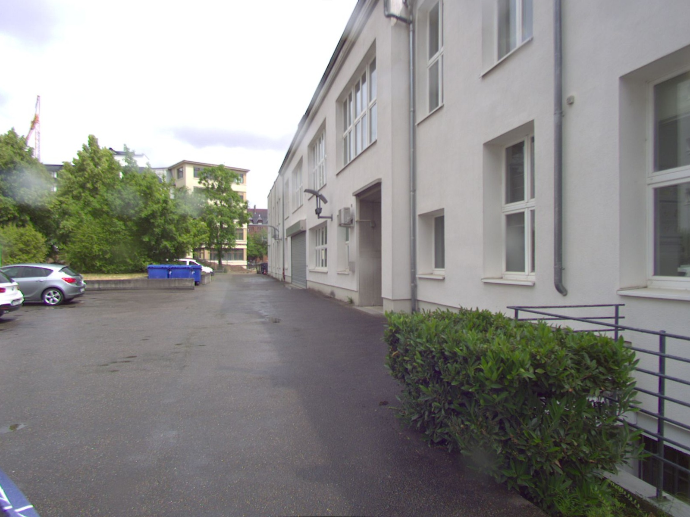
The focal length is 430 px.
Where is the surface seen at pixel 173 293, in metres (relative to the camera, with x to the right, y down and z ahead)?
(-8.40, 1.65, 20.80)

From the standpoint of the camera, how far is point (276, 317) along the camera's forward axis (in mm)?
12001

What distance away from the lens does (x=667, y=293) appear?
4.50m

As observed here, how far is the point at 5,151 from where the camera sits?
38.9m

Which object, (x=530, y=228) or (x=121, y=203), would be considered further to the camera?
(x=121, y=203)

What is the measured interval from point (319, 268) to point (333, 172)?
21.1ft

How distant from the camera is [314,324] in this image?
10.4m

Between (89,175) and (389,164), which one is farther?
(89,175)

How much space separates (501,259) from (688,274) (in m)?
3.13

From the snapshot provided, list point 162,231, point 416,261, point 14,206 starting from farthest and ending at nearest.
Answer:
1. point 14,206
2. point 162,231
3. point 416,261

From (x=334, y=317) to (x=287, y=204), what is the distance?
918 inches

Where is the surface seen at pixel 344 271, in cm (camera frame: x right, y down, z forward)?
(-4, 47, 1627)

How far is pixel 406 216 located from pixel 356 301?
4.05 metres

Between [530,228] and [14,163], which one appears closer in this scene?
[530,228]

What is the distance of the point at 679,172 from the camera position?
484 cm

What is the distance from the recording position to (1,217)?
3634cm

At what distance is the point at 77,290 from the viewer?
15586 mm

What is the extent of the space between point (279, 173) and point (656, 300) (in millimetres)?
31375

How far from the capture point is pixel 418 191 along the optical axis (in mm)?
10408

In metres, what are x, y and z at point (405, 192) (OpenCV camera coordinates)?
(1.48, -1.57, 10.67)

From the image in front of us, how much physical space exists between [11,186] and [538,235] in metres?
45.2

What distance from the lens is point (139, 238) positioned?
30.4m

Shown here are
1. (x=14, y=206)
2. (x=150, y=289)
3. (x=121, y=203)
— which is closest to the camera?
(x=150, y=289)
